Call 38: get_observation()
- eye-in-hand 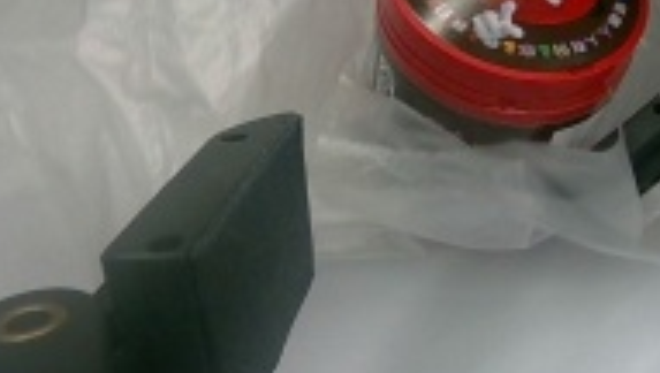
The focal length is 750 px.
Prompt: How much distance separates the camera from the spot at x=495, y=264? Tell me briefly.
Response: About 22 centimeters from the camera.

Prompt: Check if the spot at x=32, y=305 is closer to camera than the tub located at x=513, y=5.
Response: Yes

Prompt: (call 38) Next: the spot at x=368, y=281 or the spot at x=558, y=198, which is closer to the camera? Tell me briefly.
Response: the spot at x=558, y=198

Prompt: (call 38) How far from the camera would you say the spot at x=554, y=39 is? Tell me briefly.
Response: It's 16 centimeters away.

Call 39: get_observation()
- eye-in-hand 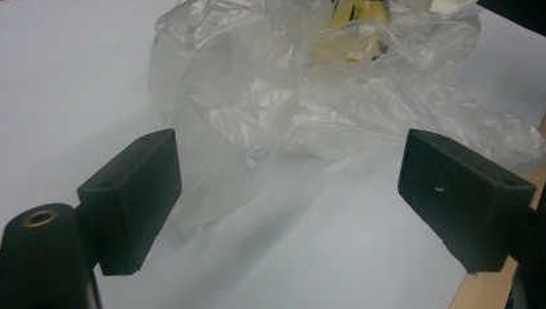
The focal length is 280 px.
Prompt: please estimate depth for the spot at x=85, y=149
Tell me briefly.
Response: It's roughly 23 centimeters from the lens.

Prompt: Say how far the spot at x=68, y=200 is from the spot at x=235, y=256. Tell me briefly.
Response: It's about 13 centimeters.

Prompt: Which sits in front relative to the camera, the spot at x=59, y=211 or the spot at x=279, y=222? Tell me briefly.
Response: Going with the spot at x=59, y=211.

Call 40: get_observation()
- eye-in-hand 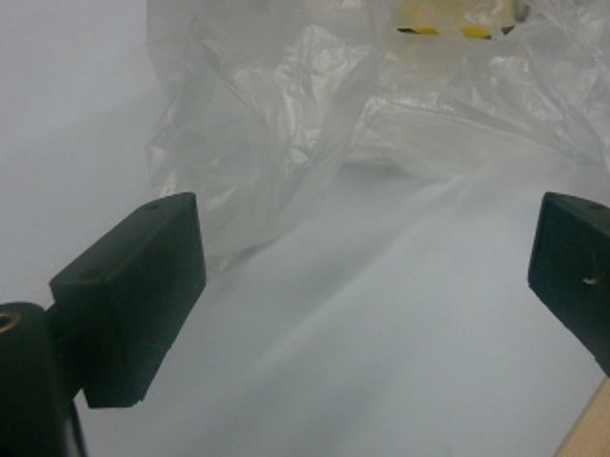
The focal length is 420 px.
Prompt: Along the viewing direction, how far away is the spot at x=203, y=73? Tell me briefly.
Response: Estimated at 15 centimeters.

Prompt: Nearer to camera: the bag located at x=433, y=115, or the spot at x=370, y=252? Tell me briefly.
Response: The bag located at x=433, y=115, I think.

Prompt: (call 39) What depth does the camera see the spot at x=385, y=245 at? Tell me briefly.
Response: 23 centimeters.

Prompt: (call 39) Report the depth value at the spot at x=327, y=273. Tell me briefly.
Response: Maybe 21 centimeters.

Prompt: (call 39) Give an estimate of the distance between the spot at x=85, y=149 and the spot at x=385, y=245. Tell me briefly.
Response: About 26 centimeters.

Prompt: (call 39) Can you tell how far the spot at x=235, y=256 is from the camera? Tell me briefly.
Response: It's 20 centimeters away.

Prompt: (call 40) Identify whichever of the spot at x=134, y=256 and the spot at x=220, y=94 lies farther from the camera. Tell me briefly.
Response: The spot at x=220, y=94 is deeper.

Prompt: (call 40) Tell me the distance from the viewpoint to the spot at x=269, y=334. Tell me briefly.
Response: Around 19 centimeters.

